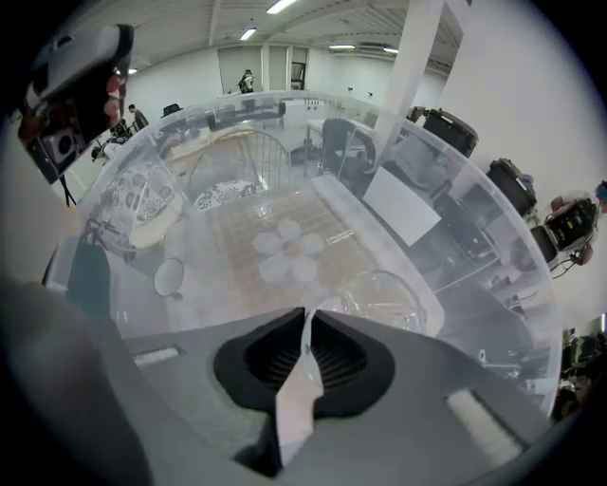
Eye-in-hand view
How much distance separates the camera from the surface at (379, 258)? 35.7 cm
Which is at less depth: the surface at (228, 158) or the surface at (355, 231)? the surface at (228, 158)
The surface at (433, 213) — depth? 19.3 cm
From this vantage point, how far off is the surface at (246, 182)? 39.3 cm
At what distance from the camera does the surface at (370, 231) appear? 40.3 cm
Give me the range from the camera to the surface at (196, 315). 24.9 cm
